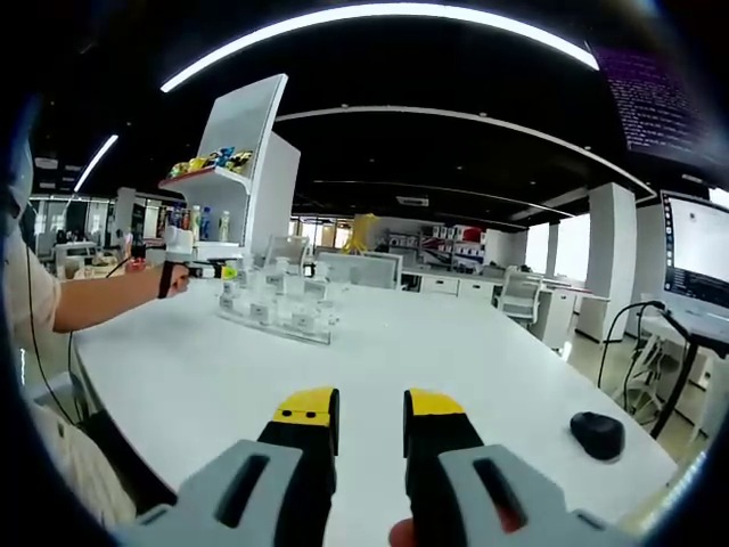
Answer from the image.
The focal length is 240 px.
**Tell me whether the surface at [539, 234] is closer to the camera than the counter located at [456, 365].**
No.

**Tell me the distance from the viewpoint to the surface at [442, 234]. [cm]**
530.8 centimetres.

**For this photo, is the surface at [193, 328] or the surface at [189, 398] closer to the camera?**
The surface at [189, 398].

**For the log: distance between the counter located at [456, 365] and the surface at [442, 234], in cm?**
521.1 centimetres.

**Depth reading at the surface at [376, 291], in cm?**
116.2 centimetres.

**What's the distance to the surface at [480, 253] from the camera position, in cm?**
517.2 centimetres.

**Give me the depth of the surface at [404, 343]. [cm]**
51.9 centimetres.

**I want to know how far the surface at [376, 291] is from the surface at [193, 328]. [cm]**
86.1 centimetres.

